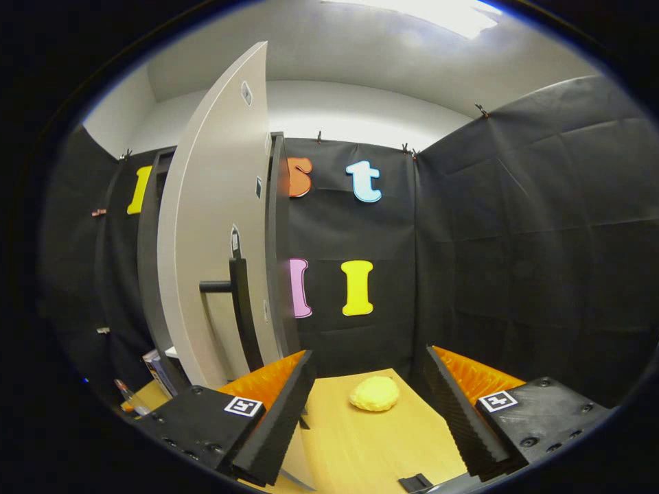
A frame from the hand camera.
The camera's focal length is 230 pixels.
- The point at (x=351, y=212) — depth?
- Approximately 1251 mm
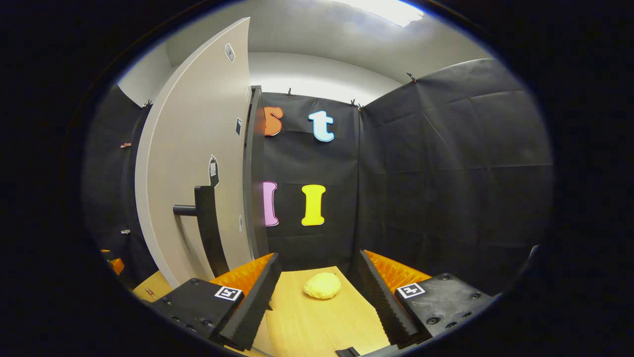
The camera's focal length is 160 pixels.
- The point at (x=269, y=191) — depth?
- Approximately 1100 mm
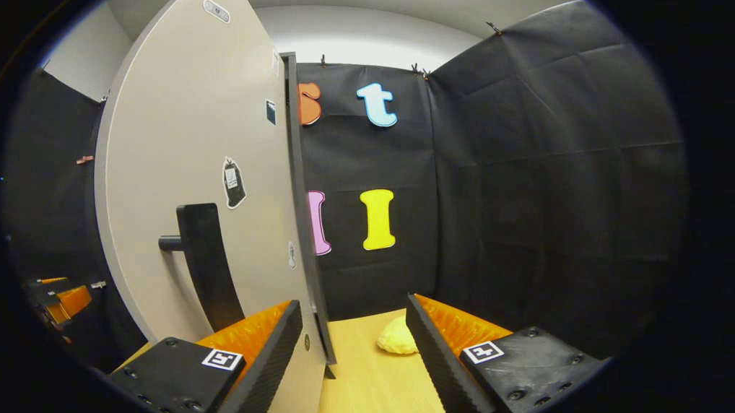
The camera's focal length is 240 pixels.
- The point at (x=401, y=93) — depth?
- Approximately 1263 mm
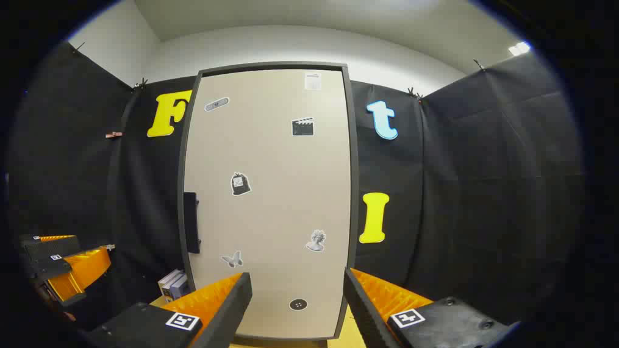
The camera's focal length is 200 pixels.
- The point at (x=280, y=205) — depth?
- Approximately 381 mm
